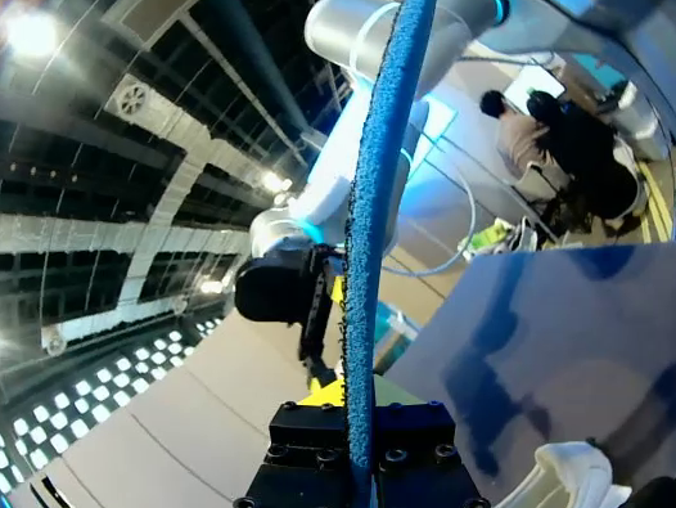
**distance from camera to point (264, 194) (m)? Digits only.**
7.191

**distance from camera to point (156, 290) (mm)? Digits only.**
5835

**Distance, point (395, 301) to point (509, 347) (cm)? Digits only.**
194.4

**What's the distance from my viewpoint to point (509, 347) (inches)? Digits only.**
15.8

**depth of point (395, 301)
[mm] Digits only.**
2322

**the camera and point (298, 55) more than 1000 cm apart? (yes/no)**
no

